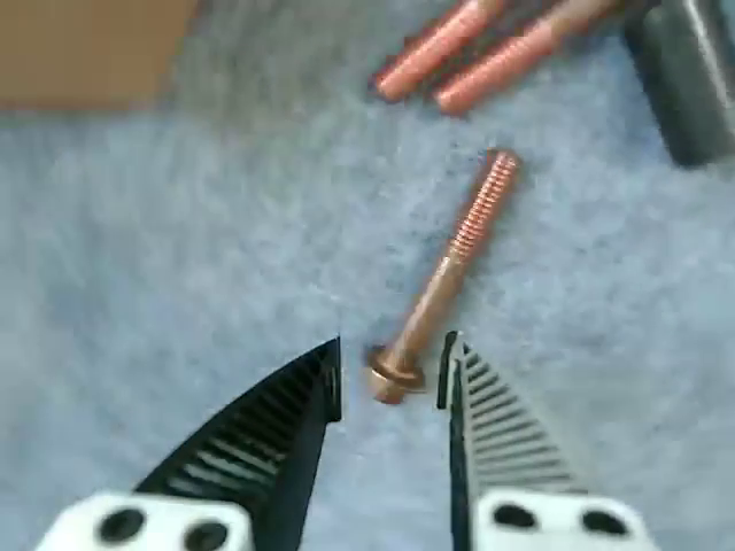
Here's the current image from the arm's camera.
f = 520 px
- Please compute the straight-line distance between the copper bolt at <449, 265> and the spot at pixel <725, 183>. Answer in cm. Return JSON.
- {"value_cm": 6.8}
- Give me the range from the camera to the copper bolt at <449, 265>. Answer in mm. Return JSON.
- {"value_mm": 139}
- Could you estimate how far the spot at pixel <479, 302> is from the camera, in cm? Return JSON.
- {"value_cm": 14.3}
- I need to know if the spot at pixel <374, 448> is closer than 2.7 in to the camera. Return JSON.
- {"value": false}
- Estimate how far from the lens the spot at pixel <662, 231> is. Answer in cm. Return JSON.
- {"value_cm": 12.9}
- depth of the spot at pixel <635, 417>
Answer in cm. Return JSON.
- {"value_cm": 14.6}
